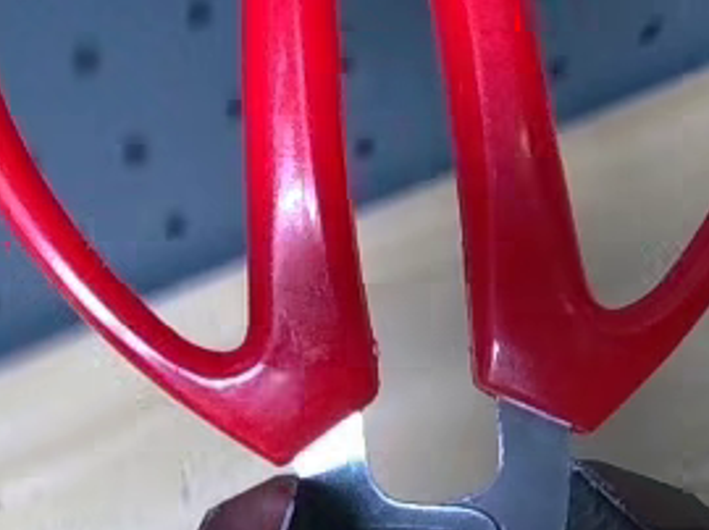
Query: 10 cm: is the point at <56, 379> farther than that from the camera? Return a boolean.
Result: True
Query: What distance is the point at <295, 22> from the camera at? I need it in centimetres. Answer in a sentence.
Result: It's 9.4 cm away.
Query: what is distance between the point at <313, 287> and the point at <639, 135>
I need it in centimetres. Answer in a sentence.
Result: They're about 18.5 cm apart.
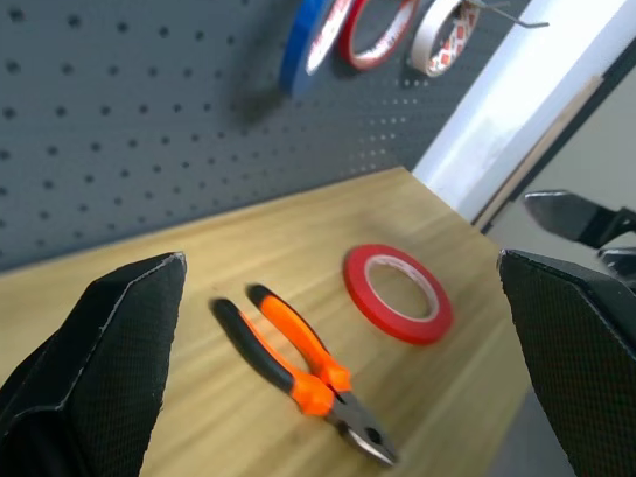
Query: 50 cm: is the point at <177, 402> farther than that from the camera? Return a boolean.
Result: False
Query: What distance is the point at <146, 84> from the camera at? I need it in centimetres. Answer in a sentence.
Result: It's 27.2 cm away.
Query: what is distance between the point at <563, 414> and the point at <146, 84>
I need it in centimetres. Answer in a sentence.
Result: They're about 27.1 cm apart.
